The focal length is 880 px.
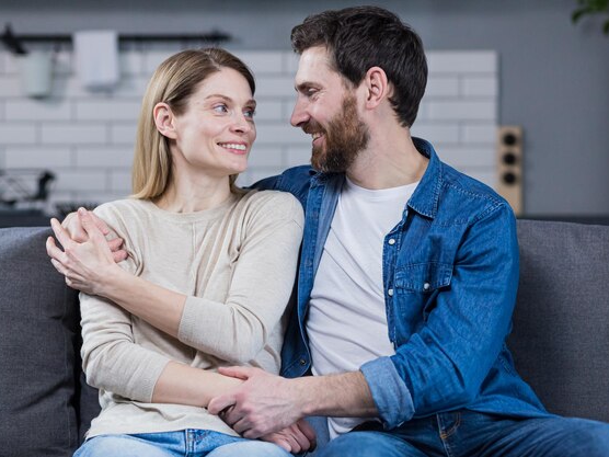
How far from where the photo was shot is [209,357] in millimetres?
1616

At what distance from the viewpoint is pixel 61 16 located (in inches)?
174

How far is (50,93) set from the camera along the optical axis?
4.32m

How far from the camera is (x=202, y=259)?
5.58 ft

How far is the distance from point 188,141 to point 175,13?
2837mm

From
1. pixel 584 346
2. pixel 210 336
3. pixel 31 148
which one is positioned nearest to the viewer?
pixel 210 336

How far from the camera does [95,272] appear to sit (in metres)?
1.58

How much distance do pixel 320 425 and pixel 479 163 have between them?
283 centimetres

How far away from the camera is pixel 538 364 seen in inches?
73.2

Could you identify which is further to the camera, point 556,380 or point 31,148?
point 31,148

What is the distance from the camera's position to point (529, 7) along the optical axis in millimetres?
4430

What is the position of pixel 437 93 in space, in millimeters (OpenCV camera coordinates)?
(655, -663, 4342)

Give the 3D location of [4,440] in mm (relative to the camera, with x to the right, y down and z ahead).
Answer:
(-610, 431, 1794)

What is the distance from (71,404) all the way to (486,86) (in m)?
3.03

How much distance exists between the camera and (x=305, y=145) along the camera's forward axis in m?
4.34

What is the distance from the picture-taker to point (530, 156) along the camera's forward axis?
4457 millimetres

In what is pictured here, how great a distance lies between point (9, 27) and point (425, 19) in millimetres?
2029

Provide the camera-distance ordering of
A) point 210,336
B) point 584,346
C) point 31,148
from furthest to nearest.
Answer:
1. point 31,148
2. point 584,346
3. point 210,336

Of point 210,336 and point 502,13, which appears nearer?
point 210,336

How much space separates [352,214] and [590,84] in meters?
3.03

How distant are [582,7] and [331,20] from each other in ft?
9.46

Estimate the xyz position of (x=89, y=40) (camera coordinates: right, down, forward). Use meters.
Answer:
(-1.03, -0.90, 4.21)

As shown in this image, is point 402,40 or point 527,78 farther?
point 527,78
